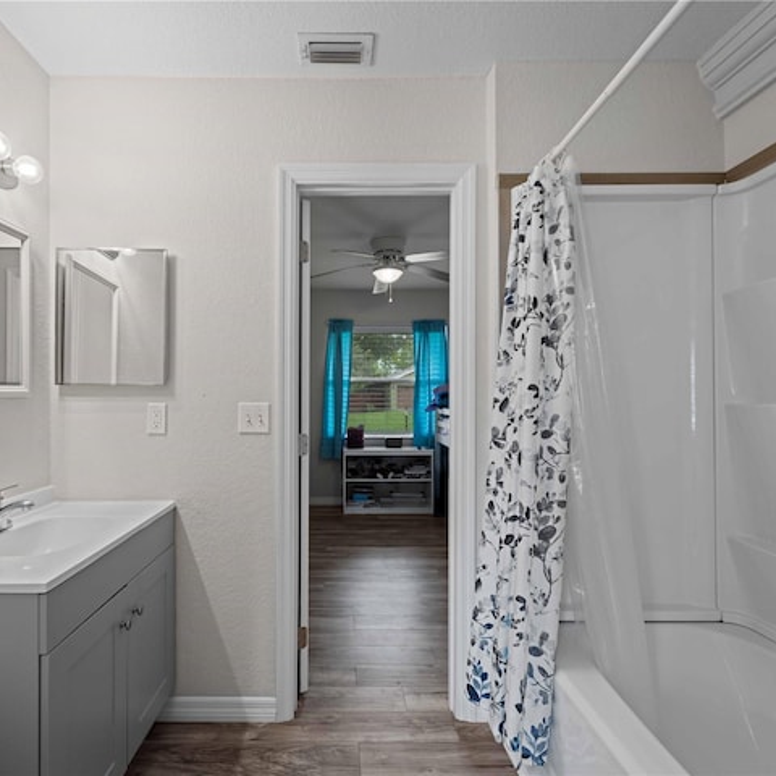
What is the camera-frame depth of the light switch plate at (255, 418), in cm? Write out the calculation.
Edges: (237, 417), (270, 417)
True size across the view ≈ 12.8 cm
Size in the image = 270 - 237 = 33 px
Focal length ≈ 580 px
Distance = focal length * true size / size in the image = 580 * 12.8 / 33 = 225.0 cm
